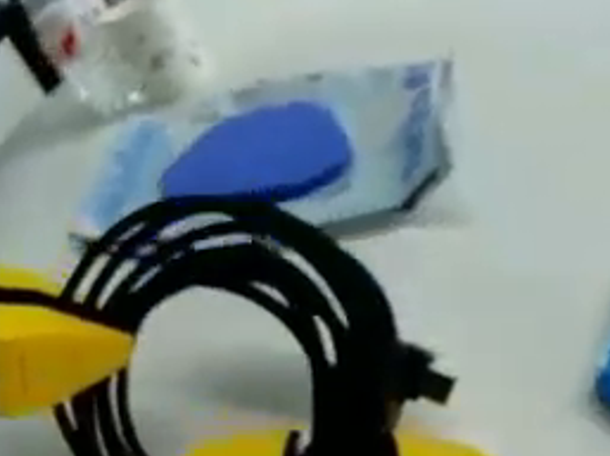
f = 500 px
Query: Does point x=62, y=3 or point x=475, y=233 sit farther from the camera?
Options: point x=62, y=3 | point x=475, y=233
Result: point x=62, y=3
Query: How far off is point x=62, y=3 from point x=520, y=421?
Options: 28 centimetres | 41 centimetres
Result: 41 centimetres
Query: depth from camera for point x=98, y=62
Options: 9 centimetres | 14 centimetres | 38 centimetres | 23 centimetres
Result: 38 centimetres
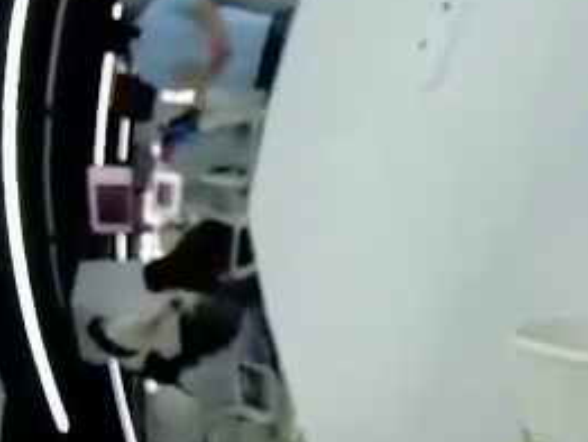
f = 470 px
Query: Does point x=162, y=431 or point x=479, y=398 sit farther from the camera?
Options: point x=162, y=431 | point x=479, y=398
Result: point x=162, y=431
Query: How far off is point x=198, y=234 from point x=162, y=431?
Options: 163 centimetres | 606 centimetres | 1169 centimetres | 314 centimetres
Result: 314 centimetres
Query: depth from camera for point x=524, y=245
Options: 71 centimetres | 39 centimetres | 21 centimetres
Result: 21 centimetres
